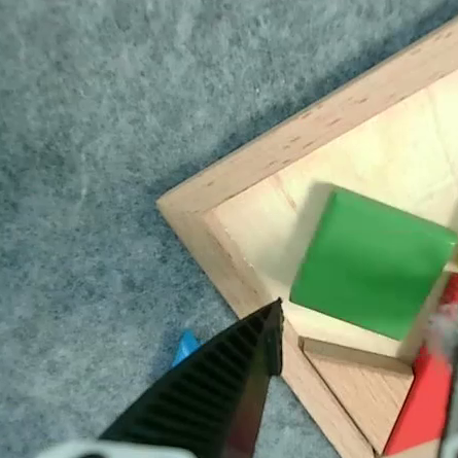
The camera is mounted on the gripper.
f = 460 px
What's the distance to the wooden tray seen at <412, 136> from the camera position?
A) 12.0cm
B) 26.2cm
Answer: A)
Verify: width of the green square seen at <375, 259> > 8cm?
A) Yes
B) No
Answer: B)
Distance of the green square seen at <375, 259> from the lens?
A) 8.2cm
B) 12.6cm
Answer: B)
